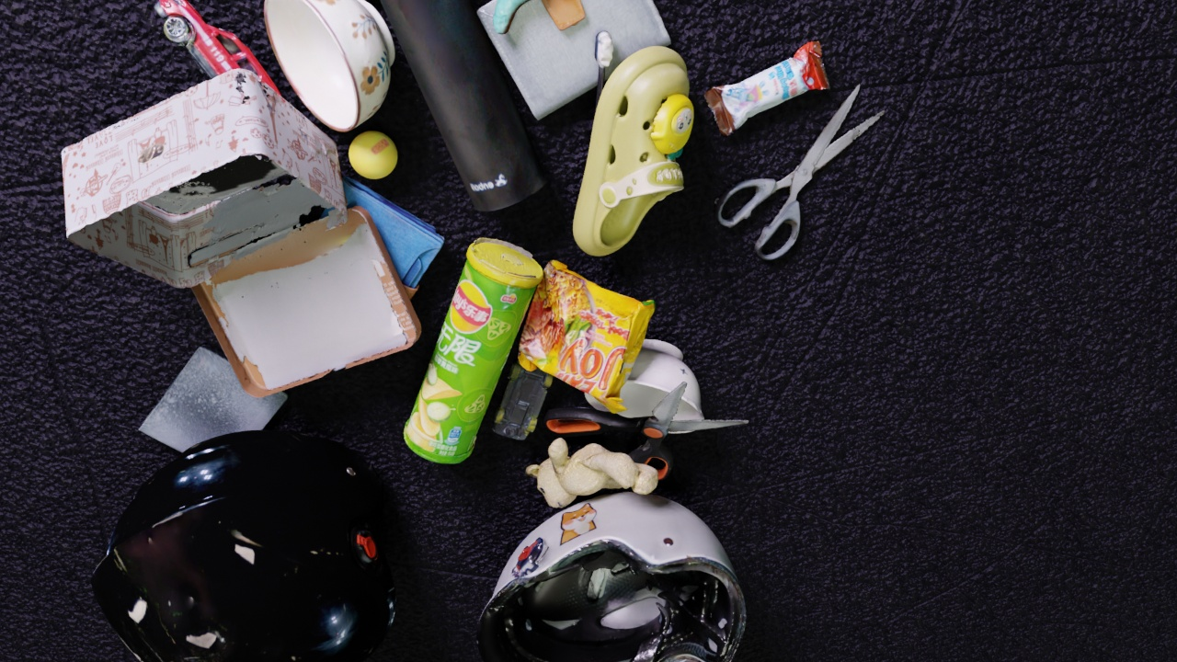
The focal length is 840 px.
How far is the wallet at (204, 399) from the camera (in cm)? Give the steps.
Edge pixels: (225, 358), (162, 443)
Actual span: about 10.4 cm
Span in the image = sqrt((225 - 162)^2 + (443 - 358)^2) = 106 px
Distance from the camera = focal length * actual span / span in the image = 840 * 10.4 / 106 = 82.4 cm
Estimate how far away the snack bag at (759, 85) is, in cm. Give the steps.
Edge pixels: (713, 114), (822, 63)
Actual span: about 10.3 cm
Span in the image = sqrt((822 - 713)^2 + (114 - 63)^2) = 120 px
Distance from the camera = focal length * actual span / span in the image = 840 * 10.3 / 120 = 72.1 cm
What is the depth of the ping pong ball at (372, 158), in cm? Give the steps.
Edge pixels: (347, 155), (398, 155)
Actual span: about 4.3 cm
Span in the image = 398 - 347 = 51 px
Distance from the camera = focal length * actual span / span in the image = 840 * 4.3 / 51 = 70.8 cm
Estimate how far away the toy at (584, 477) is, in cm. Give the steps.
Edge pixels: (538, 489), (657, 470)
Actual span: about 12.1 cm
Span in the image = sqrt((657 - 538)^2 + (489 - 470)^2) = 121 px
Distance from the camera = focal length * actual span / span in the image = 840 * 12.1 / 121 = 84.0 cm
